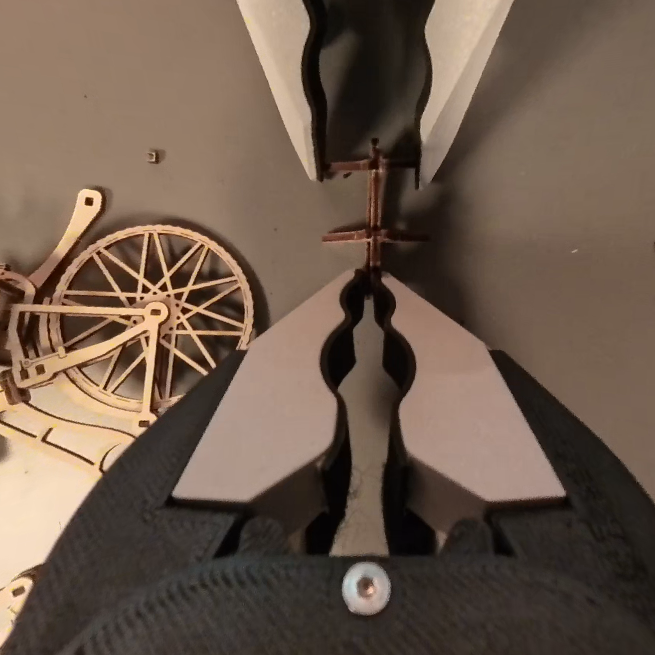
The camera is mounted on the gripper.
(1) i need the depth for the point at (142, 346)
(Unit: metres) Answer in a sentence.
Solution: The distance from the camera to the point at (142, 346) is 0.161 m.
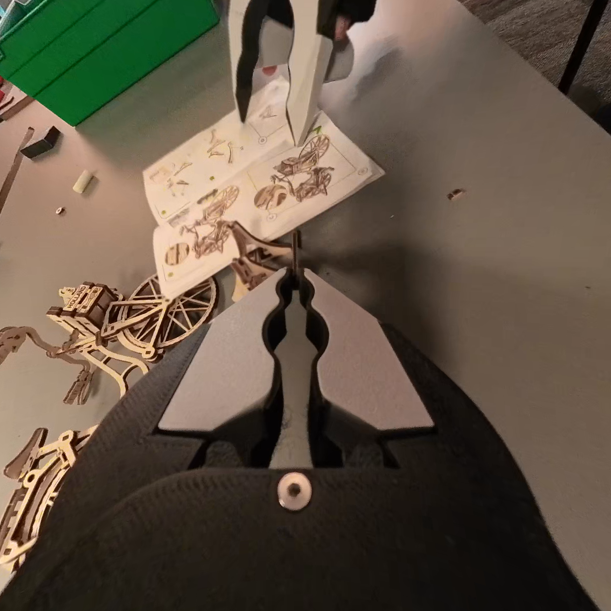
(2) i need the depth for the wooden bicycle model at (125, 320)
(Unit: metres) Answer in a sentence.
Solution: The distance from the camera to the wooden bicycle model at (125, 320) is 0.182 m.
